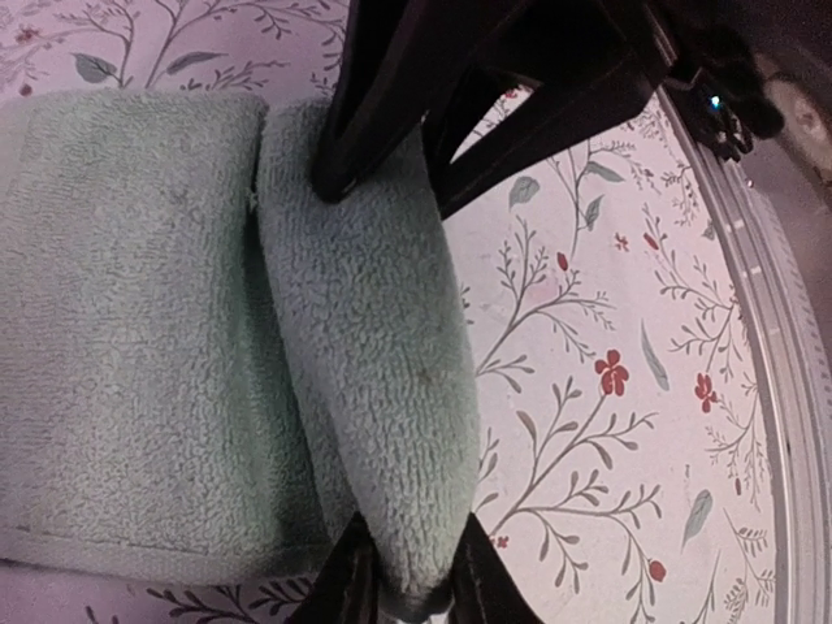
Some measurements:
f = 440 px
Measured along the approach axis, the fingertips are short of the towel located at (365, 291) by 0.017 metres.
Depth aside, aligning with the towel located at (365, 291) needs a move of 0.010 metres to the left and 0.052 metres up.
